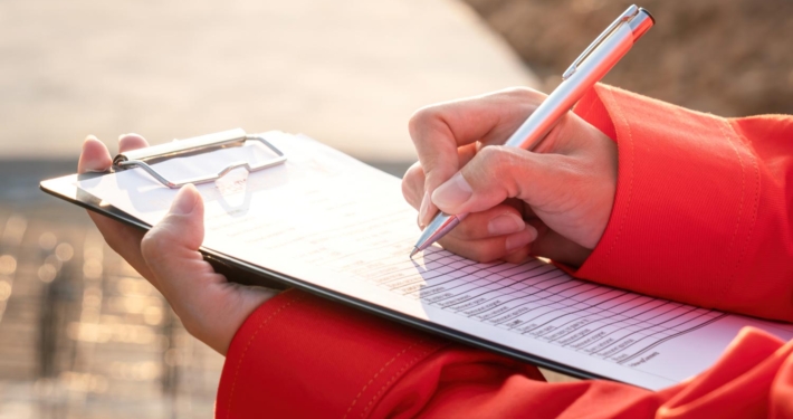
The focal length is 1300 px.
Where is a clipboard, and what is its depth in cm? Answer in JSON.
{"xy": [245, 267], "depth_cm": 48.4}
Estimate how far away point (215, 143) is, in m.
0.587
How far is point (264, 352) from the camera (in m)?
0.466
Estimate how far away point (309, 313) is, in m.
0.474
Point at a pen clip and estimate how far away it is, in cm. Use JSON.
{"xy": [600, 39], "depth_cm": 55.2}
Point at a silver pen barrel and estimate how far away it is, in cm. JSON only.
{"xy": [562, 97], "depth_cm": 53.6}
